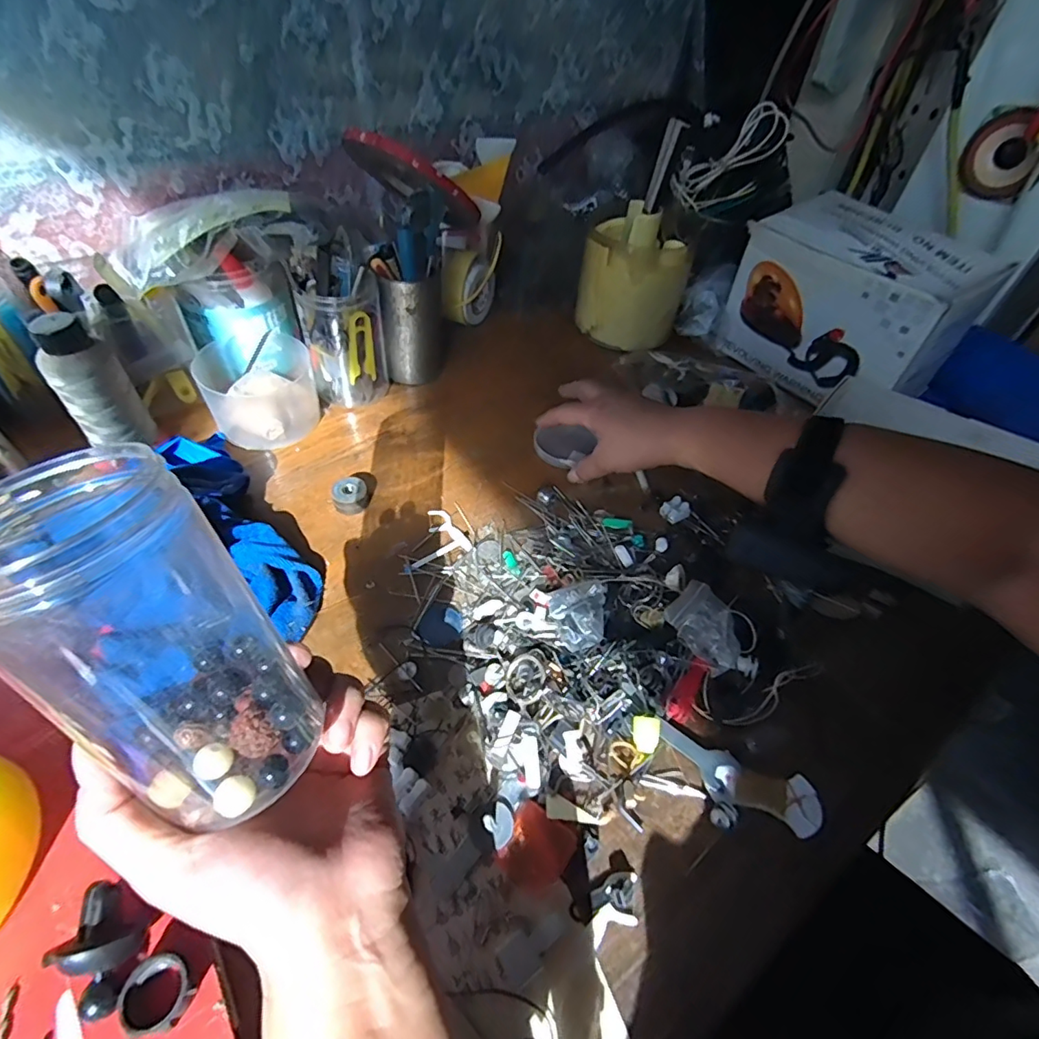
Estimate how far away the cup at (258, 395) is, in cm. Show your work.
Endpoints: (197, 388), (317, 388)
Actual size ≈ 11.2 cm
Size in pixels = 317 - 197 = 120 px
Focal length ≈ 540 px
Depth = focal length * actual size / size in pixels = 540 * 11.2 / 120 = 50.4 cm
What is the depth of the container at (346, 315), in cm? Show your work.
Endpoints: (325, 243), (364, 405)
Actual size ≈ 15.9 cm
Size in pixels = sqrt((364 - 325)^2 + (405 - 243)^2) = 167 px
Depth = focal length * actual size / size in pixels = 540 * 15.9 / 167 = 51.4 cm
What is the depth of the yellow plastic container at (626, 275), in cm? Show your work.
Endpoints: (632, 199), (631, 352)
Actual size ≈ 17.6 cm
Size in pixels = sqrt((632 - 631)^2 + (352 - 199)^2) = 153 px
Depth = focal length * actual size / size in pixels = 540 * 17.6 / 153 = 62.1 cm
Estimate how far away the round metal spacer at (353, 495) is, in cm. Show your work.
Endpoints: (330, 495), (370, 495)
Actual size ≈ 3.4 cm
Size in pixels = 370 - 330 = 40 px
Depth = focal length * actual size / size in pixels = 540 * 3.4 / 40 = 45.9 cm
